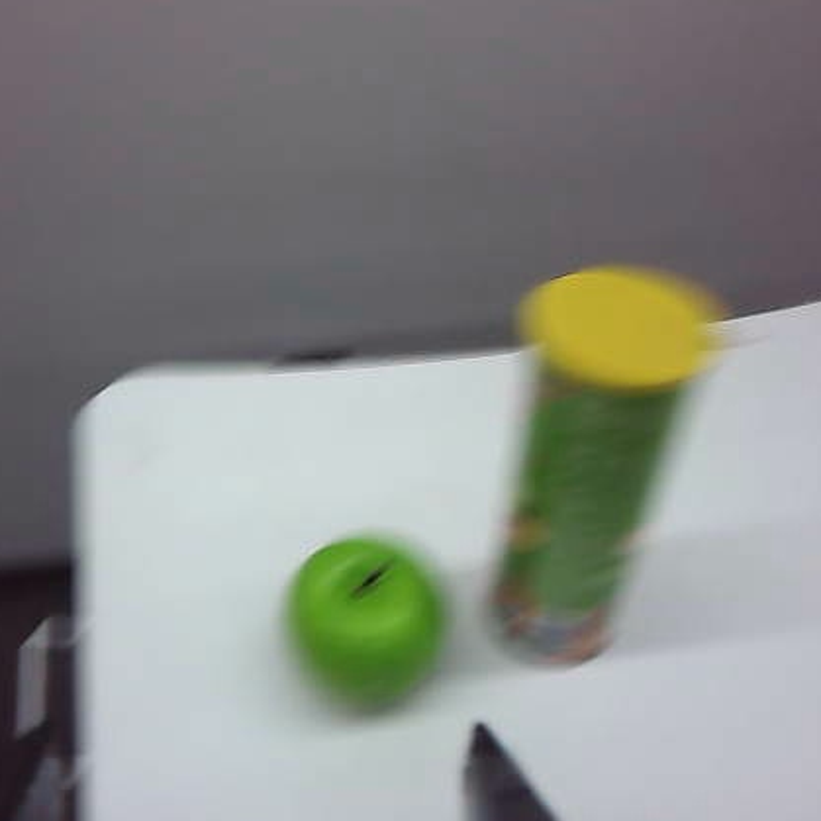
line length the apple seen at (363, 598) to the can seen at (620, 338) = 172 mm
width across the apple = 74 mm
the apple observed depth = 422 mm
